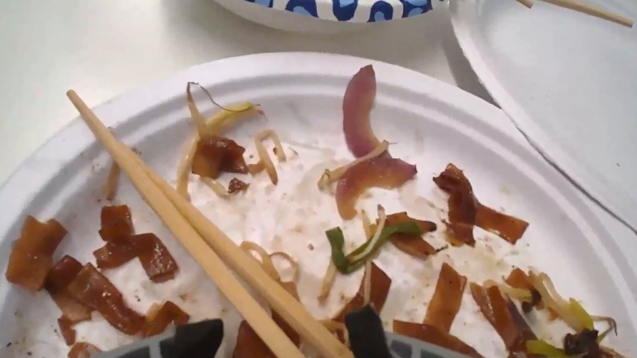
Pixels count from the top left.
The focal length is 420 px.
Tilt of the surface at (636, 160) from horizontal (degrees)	0
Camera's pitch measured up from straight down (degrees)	38
